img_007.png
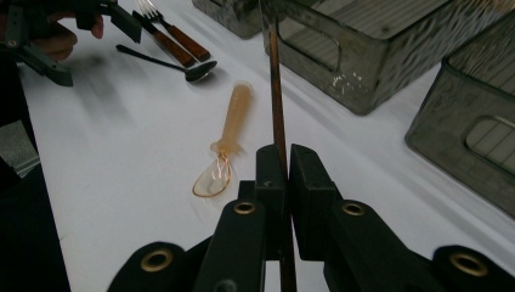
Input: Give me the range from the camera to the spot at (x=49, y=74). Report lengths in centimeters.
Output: About 23.8 cm
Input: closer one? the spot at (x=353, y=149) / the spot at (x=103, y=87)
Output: The spot at (x=353, y=149)
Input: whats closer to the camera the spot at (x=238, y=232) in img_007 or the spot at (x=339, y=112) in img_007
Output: The spot at (x=238, y=232) in img_007
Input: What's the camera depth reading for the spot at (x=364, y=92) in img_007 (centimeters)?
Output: About 21.8 cm
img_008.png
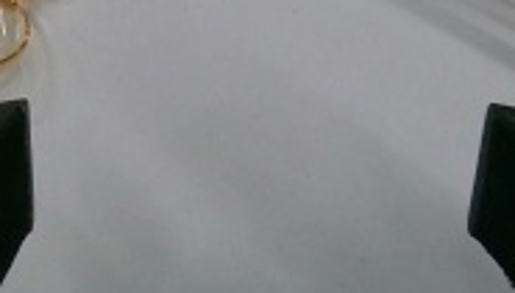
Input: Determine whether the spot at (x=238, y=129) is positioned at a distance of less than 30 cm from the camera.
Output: Yep
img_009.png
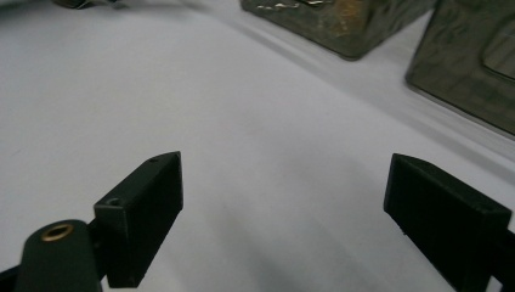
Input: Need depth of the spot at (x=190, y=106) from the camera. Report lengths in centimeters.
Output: About 19.4 cm
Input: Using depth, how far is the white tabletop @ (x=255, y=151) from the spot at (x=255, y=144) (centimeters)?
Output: About 0.5 cm
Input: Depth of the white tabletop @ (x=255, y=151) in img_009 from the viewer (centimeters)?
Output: About 16.4 cm
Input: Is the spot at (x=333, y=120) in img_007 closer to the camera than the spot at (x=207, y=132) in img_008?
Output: Nope
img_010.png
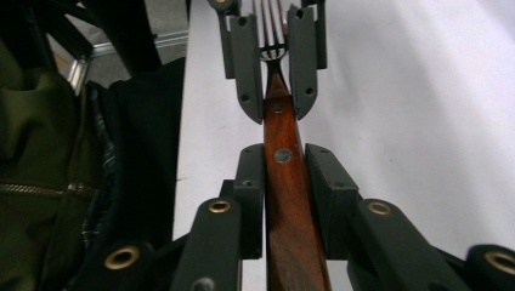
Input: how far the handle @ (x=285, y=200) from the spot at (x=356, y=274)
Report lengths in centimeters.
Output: About 2.7 cm
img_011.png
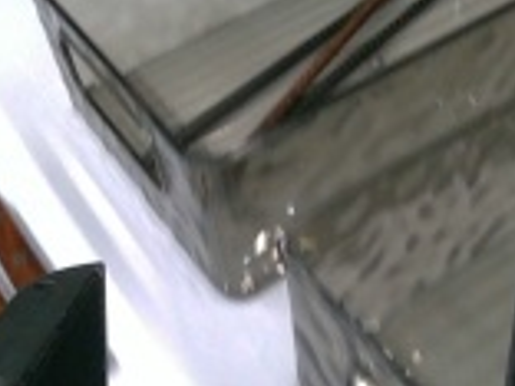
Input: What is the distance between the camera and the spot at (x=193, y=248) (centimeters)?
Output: About 27.0 cm
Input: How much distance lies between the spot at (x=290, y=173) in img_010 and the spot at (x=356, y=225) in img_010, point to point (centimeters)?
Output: About 2.8 cm
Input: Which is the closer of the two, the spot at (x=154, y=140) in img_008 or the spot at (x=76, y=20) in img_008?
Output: The spot at (x=154, y=140) in img_008
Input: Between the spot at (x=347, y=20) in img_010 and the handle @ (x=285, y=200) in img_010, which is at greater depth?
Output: The spot at (x=347, y=20) in img_010
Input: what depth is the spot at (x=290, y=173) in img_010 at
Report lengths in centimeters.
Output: About 8.8 cm
